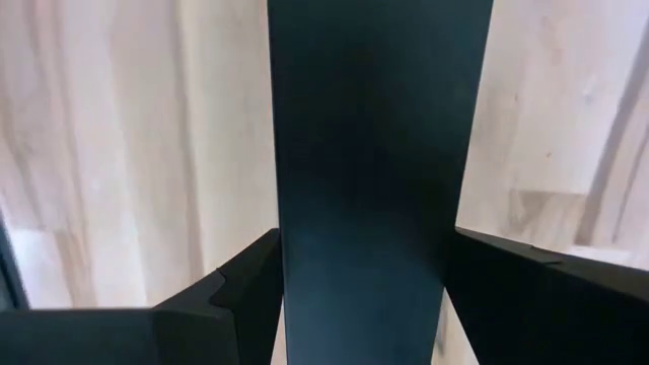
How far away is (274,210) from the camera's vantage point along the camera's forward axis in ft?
0.647

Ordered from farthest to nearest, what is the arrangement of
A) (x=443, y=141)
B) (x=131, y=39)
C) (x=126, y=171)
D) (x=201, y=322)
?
(x=126, y=171) > (x=131, y=39) > (x=443, y=141) > (x=201, y=322)

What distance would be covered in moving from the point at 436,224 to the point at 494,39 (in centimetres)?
11.5

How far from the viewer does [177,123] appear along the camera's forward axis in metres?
0.185

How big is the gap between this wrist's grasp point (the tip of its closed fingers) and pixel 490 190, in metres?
0.107

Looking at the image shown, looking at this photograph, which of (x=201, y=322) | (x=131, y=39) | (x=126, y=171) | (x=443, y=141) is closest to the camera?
(x=201, y=322)

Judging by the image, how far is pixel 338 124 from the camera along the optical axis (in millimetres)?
79

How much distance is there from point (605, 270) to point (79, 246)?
274mm

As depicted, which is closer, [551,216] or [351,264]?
[351,264]

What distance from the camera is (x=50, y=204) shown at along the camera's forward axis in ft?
0.695

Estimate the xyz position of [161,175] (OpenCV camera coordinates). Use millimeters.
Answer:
(-99, -5, 197)

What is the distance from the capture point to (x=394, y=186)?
0.084 m

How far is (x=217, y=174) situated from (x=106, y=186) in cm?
7.4

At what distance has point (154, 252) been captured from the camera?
0.217m

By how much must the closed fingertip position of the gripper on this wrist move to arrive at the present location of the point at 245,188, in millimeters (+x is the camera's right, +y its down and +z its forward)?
(-58, -16, 85)

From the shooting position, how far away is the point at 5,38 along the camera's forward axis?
17.8 centimetres

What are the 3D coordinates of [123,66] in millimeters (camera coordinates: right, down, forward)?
(-111, -64, 177)

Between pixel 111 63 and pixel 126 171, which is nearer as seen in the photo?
pixel 111 63

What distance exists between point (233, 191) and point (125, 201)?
0.073m

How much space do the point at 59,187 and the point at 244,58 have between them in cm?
14.9

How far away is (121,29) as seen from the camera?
17.1 centimetres

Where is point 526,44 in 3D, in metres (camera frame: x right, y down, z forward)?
(0.095, -0.066, 0.154)

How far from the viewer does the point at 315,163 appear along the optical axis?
0.083 metres

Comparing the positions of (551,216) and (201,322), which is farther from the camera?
(551,216)

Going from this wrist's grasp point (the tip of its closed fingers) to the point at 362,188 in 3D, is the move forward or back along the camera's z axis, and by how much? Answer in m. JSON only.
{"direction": "back", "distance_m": 0.025}

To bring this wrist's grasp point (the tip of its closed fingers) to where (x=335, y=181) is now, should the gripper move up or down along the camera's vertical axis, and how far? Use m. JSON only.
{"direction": "up", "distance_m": 0.019}

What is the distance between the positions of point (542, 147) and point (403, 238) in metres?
0.125
